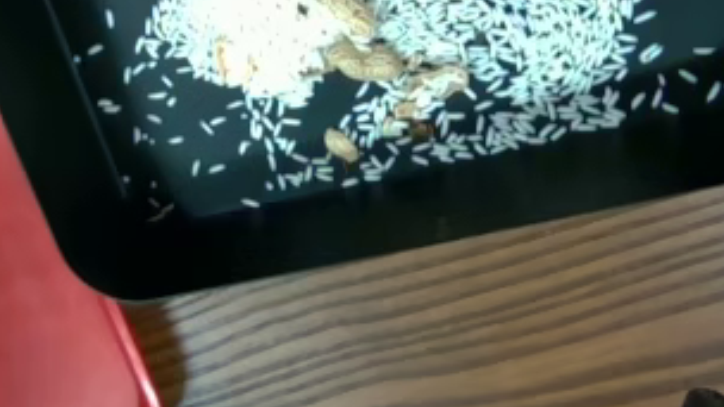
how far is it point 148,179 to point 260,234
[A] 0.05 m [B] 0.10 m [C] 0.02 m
A
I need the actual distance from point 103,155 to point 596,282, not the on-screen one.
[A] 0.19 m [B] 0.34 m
A
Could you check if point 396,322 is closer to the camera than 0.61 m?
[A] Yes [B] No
A
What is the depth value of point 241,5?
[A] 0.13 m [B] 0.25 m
B
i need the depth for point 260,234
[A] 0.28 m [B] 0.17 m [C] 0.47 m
A
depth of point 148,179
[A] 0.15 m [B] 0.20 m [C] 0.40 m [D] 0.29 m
D
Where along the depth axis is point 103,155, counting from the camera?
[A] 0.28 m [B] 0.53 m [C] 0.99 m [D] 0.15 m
A
